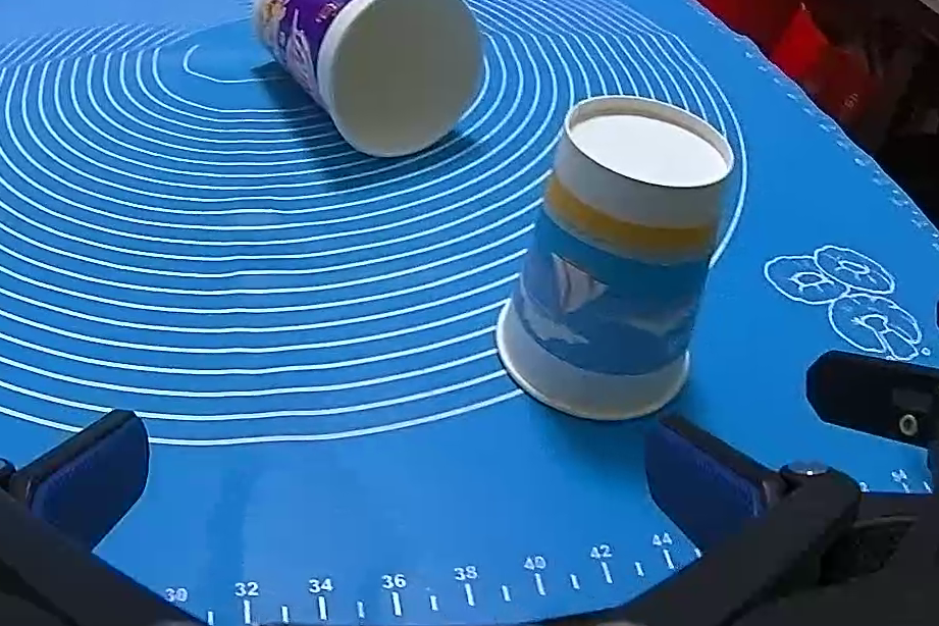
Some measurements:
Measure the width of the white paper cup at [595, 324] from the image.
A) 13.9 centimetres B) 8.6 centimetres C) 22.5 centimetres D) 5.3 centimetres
D)

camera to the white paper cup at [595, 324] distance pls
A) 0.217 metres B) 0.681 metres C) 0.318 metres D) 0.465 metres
A)

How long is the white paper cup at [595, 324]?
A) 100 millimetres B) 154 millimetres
A)

